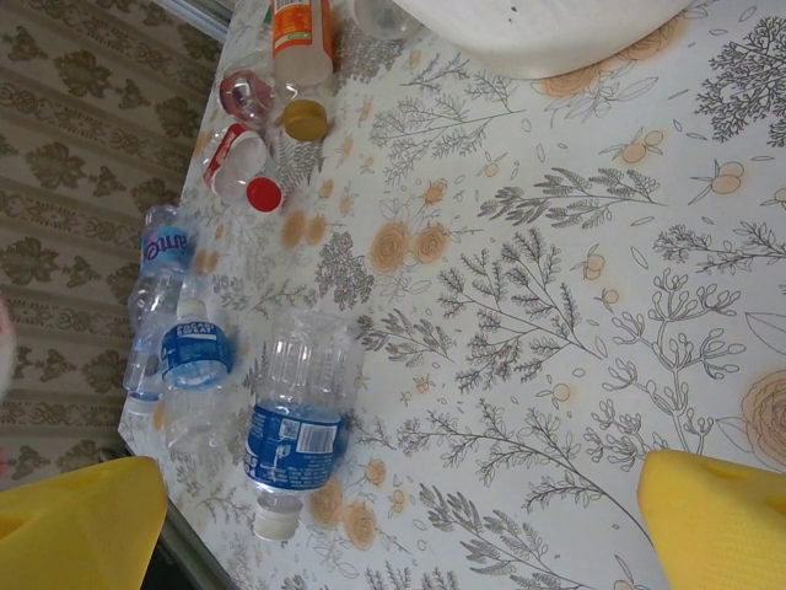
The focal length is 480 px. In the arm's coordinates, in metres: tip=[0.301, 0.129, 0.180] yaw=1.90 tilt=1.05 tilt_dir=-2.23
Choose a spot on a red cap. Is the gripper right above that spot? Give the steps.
Red cap: at (263, 193)
Where the gripper would land: (668, 472)
Gap right in the image ≈ -0.302 m
Gap up in the image ≈ 0.264 m
Image right, in the arm's axes = (cos(yaw), sin(yaw)) = (cos(1.90), sin(1.90)) = (-0.323, 0.946)
Image up, in the arm's axes = (-sin(yaw), cos(yaw)) = (-0.946, -0.323)
Move = gap right · image right + gap up · image up = -0.302 · (-0.323, 0.946) + 0.264 · (-0.946, -0.323) = (-0.152, -0.371) m
Goal = tip + move = (0.301, 0.129) + (-0.152, -0.371) = (0.149, -0.242) m
Distance to move = √((-0.152)² + (-0.371)²) = 0.401 m
Lined up (within 0.02 m)? 0.401 ≥ 0.02, so no
